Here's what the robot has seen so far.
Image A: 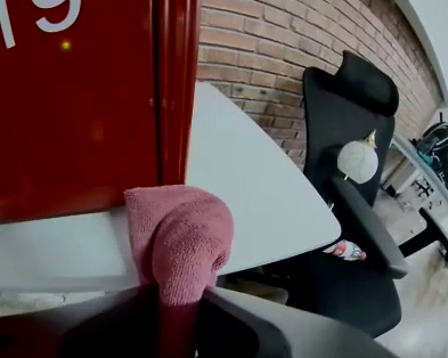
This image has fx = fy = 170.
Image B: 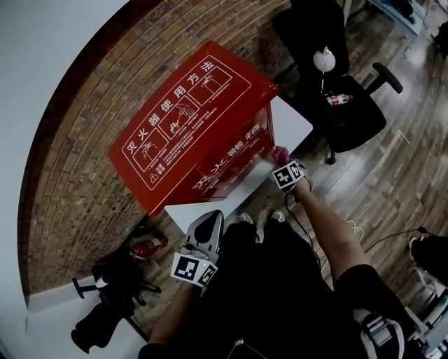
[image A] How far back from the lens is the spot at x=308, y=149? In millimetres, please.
600

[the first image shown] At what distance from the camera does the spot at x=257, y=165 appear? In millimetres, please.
255

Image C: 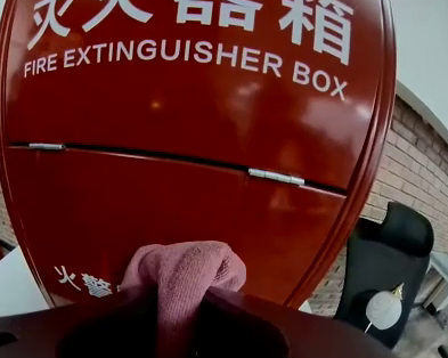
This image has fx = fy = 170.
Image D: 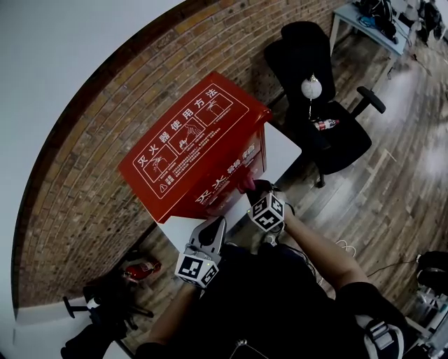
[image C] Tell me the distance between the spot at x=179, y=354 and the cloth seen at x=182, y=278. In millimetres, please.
51

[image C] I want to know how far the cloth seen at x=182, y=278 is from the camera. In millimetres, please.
77

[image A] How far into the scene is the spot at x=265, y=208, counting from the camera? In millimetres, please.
200

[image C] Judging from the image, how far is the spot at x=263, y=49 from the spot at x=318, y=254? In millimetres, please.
146

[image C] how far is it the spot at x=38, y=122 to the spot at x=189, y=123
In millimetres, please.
115

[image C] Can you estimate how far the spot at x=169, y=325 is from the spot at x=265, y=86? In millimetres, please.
140

